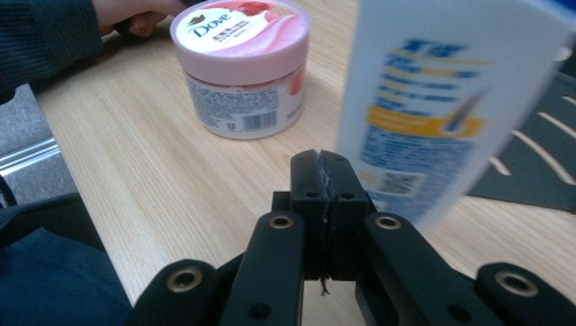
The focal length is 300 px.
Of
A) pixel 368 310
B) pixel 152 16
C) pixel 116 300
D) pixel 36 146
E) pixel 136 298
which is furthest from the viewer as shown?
pixel 36 146

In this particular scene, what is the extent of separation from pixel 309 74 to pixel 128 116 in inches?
6.56

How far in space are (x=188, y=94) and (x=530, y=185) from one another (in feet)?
0.90

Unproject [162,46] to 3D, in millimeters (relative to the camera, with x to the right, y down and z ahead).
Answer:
(-136, -127, 319)

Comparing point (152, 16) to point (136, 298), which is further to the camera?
point (152, 16)

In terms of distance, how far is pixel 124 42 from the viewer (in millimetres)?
325

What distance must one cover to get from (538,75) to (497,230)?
0.13m

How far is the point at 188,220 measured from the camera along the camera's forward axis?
7.16 inches

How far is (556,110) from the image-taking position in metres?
0.25

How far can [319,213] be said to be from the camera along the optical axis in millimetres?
79

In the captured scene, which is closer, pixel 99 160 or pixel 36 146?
pixel 99 160

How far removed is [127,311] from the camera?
0.639 feet

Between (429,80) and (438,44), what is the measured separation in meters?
0.01

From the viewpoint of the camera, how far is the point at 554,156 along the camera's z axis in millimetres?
218

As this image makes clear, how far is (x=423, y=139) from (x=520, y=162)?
0.17 m

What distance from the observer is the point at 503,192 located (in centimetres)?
19.5

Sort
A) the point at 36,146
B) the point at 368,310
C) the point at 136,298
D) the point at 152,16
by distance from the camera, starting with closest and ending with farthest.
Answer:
the point at 368,310 < the point at 136,298 < the point at 152,16 < the point at 36,146

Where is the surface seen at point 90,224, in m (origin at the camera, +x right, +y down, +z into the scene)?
(-0.152, 0.047, 0.226)

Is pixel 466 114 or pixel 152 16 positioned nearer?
pixel 466 114

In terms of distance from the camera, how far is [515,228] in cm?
17.8

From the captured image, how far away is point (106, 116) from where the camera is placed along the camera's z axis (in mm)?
246

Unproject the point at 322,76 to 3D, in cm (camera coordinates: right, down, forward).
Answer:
(3.4, -8.4, 28.4)

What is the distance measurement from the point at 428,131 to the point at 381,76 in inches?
0.96
